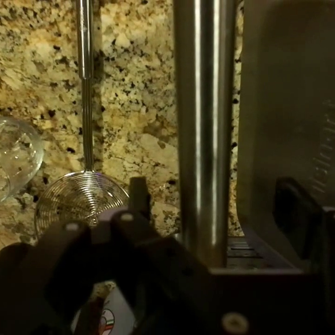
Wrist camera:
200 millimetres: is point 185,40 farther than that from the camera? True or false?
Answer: False.
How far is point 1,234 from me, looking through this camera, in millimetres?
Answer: Roughly 513 millimetres.
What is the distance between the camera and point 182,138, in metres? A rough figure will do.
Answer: 0.12 metres or so.
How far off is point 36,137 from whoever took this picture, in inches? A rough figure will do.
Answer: Roughly 17 inches.
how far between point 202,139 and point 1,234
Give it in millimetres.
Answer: That's roughly 491 millimetres.
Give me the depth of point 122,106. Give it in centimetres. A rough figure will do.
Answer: I'd say 42 centimetres.
